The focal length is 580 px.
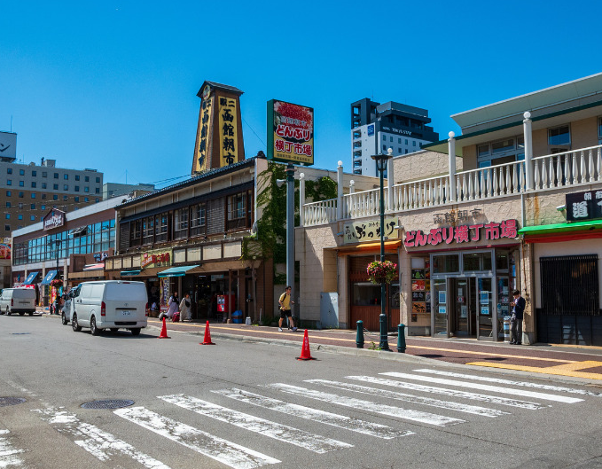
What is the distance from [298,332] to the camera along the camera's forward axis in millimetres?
23272

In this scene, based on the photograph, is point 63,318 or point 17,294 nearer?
point 63,318

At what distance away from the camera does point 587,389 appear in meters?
10.1

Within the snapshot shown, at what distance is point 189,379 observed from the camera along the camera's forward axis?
1121 centimetres

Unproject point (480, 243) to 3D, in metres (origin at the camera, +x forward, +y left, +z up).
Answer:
(18.53, -5.74, -0.28)

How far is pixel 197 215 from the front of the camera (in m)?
34.9

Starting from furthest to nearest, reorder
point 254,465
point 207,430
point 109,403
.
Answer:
point 109,403
point 207,430
point 254,465

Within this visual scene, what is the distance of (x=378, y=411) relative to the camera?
8250 mm

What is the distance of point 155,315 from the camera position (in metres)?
37.5

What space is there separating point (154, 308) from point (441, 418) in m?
31.4

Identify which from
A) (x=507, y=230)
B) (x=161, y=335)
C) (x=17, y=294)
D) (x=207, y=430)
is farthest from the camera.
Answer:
(x=17, y=294)

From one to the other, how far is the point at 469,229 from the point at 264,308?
12281 millimetres

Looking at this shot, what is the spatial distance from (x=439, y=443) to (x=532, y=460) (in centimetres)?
104

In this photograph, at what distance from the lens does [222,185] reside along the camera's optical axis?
106ft

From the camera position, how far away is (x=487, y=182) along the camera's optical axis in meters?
18.8

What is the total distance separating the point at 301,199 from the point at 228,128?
599 inches

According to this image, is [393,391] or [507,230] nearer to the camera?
[393,391]

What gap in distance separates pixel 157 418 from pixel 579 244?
13.1 m

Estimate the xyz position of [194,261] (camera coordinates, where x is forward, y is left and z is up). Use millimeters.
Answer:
(33094, 6016, -1508)

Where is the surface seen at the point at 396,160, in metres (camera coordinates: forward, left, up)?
(27.06, -4.46, 3.47)

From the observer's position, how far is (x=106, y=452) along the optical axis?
247 inches

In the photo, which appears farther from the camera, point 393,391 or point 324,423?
point 393,391

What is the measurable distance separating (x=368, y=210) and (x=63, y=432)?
1707 centimetres
